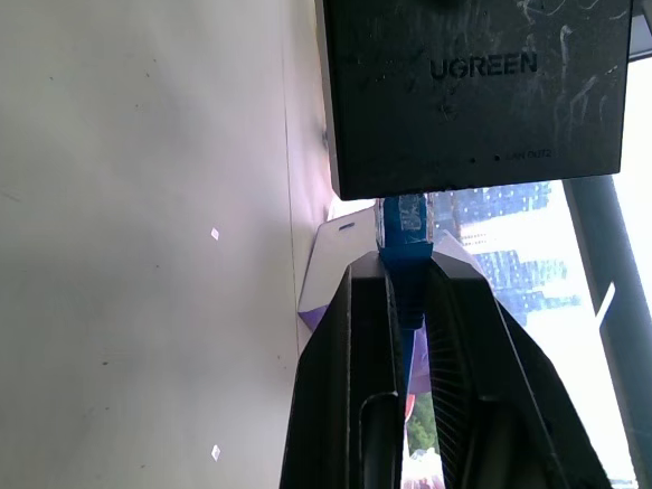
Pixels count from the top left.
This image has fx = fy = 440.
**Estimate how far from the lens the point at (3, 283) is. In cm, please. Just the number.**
9.8

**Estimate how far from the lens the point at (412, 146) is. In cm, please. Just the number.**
7.0

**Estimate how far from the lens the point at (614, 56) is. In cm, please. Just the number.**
7.1

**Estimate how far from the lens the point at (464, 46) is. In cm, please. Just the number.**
6.6

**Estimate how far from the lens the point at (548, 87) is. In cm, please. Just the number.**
6.7

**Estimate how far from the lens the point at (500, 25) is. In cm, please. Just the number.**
6.7

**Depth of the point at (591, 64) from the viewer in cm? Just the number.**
6.9

